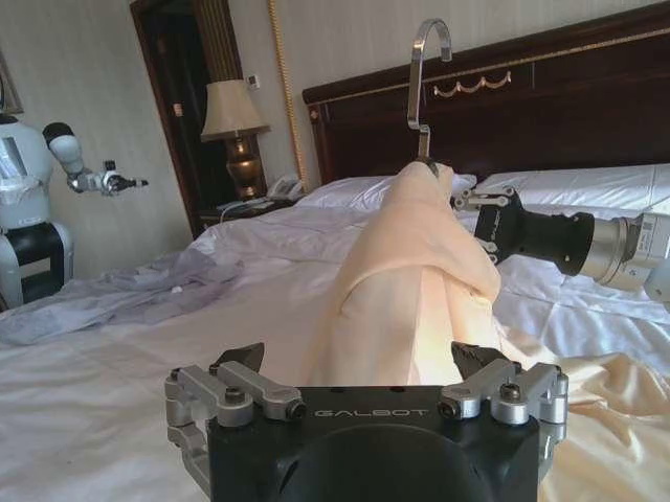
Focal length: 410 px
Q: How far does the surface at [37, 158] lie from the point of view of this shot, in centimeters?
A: approximately 153.0 cm
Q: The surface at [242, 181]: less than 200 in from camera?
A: yes
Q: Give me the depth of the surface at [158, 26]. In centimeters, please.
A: approximately 326.8 cm
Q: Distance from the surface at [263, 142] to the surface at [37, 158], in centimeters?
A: approximately 148.2 cm
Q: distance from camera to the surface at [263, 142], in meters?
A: approximately 2.813 m
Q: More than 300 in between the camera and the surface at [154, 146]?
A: no
